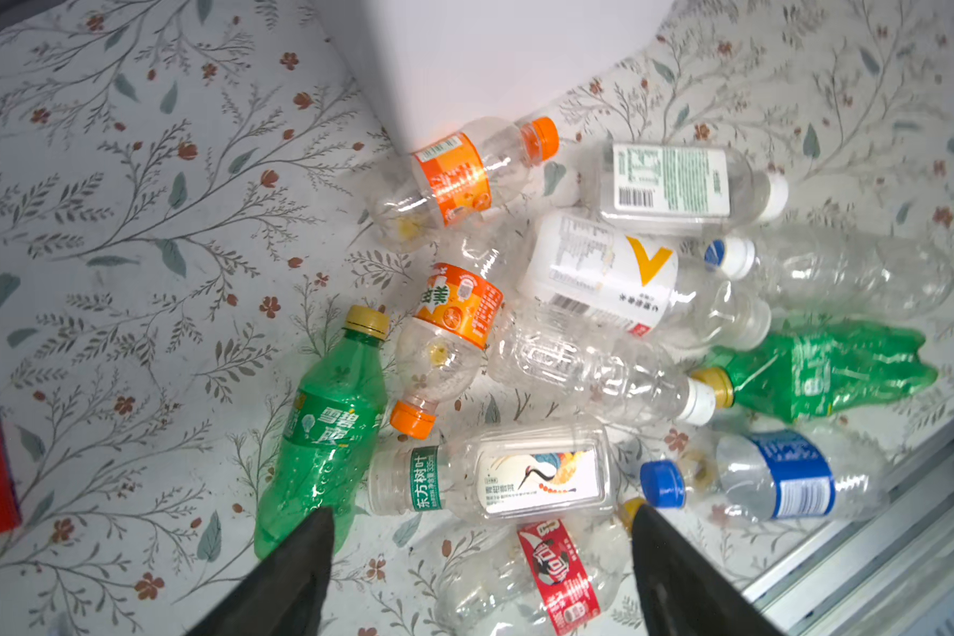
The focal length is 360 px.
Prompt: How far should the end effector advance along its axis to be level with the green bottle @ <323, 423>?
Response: 12 centimeters

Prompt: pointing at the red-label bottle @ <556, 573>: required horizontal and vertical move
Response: right: 5 centimeters, then down: 14 centimeters

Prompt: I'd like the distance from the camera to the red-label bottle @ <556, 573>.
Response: 22 centimeters

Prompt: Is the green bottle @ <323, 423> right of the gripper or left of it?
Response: left

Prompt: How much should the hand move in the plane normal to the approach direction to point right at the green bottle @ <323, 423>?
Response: left: 10 centimeters, then down: 7 centimeters

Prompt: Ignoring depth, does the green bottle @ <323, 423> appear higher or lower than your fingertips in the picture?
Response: higher

